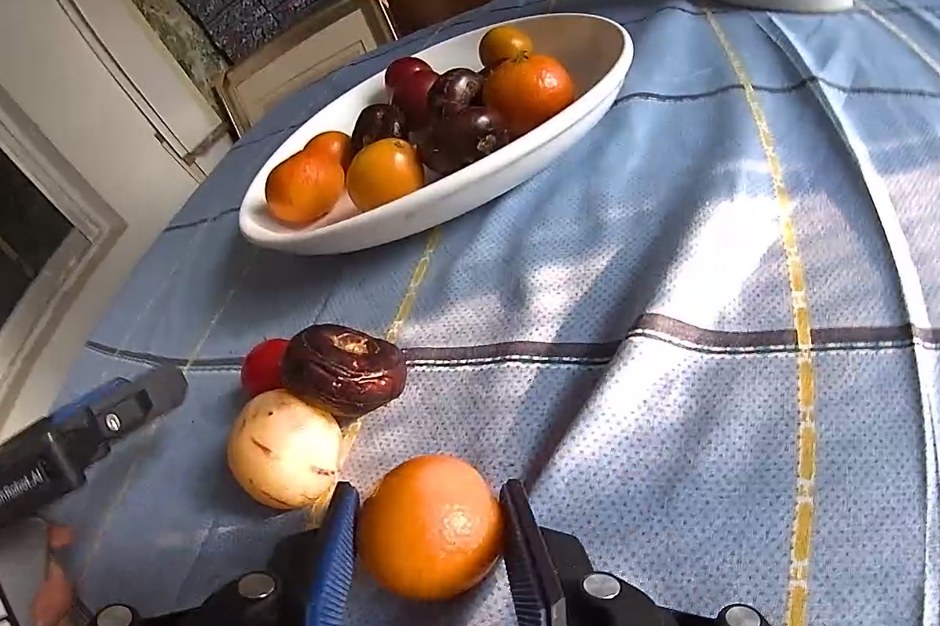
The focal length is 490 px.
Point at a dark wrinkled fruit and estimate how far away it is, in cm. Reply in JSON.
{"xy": [344, 369], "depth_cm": 15.2}
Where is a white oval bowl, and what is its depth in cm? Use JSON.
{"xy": [616, 66], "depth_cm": 17.1}
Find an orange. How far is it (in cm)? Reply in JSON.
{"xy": [431, 536], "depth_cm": 10.2}
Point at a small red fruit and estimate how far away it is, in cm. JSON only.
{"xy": [264, 365], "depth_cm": 18.8}
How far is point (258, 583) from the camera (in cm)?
7.8
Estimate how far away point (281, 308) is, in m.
0.253
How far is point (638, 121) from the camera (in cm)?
19.9
